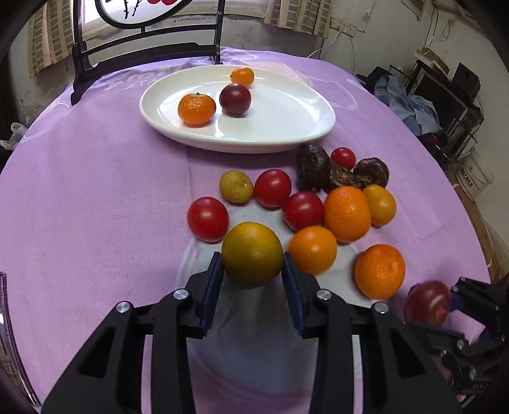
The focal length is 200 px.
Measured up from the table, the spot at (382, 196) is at 2.8 centimetres.
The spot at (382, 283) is 2.5 centimetres above the table.
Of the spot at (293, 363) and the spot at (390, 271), the spot at (293, 363) is lower.
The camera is 13.5 centimetres above the table.
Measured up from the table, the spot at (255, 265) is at 3.4 centimetres.
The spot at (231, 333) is 0.0 centimetres above the table.
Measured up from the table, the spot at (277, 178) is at 2.5 centimetres.
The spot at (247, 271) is 3.0 centimetres above the table.
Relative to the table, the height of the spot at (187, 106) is 3.1 centimetres.
